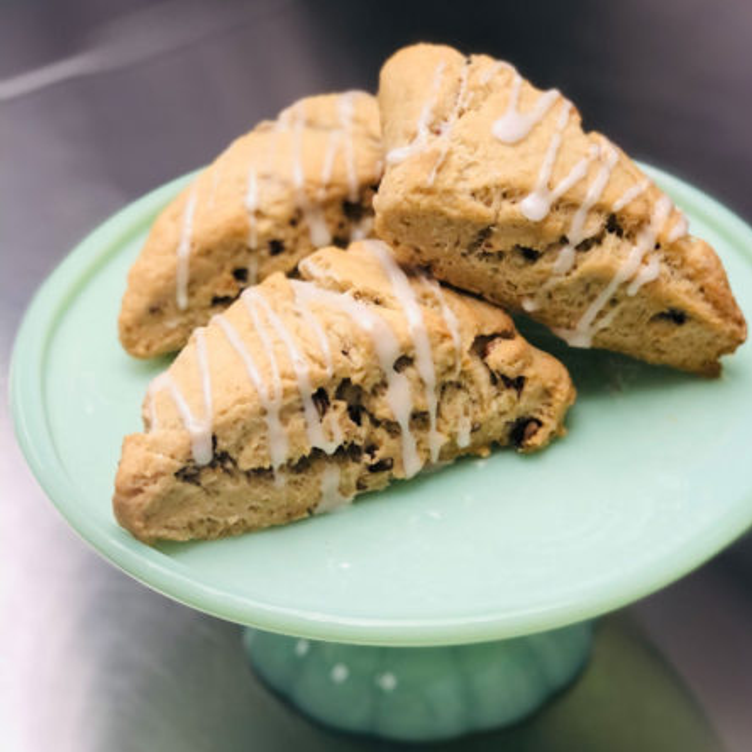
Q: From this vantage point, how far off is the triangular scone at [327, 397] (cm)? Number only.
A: 42.0
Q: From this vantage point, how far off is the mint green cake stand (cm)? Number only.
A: 41.2
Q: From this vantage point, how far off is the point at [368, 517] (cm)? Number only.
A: 41.9
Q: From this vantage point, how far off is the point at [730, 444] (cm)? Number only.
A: 42.4
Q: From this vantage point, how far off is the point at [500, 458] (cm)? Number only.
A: 43.5
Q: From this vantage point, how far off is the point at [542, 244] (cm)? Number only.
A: 43.0
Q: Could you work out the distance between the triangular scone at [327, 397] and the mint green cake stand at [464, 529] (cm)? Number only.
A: 5.1
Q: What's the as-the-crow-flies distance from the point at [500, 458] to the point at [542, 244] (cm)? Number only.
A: 6.0
